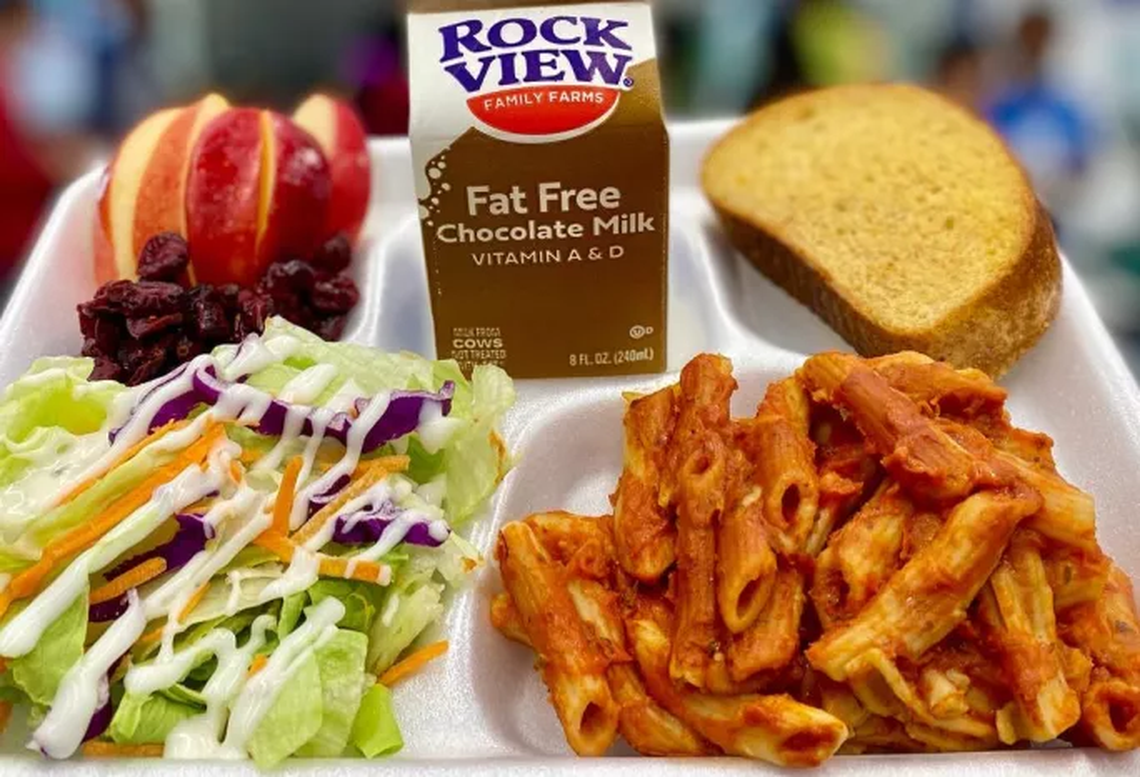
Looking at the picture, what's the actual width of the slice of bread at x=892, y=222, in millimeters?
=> 71
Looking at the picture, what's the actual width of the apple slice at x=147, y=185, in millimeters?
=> 23
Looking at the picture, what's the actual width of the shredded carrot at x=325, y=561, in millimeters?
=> 4
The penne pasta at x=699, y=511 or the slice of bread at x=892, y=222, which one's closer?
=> penne pasta
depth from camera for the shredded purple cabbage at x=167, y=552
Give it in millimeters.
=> 316
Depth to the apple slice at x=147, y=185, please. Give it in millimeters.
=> 401
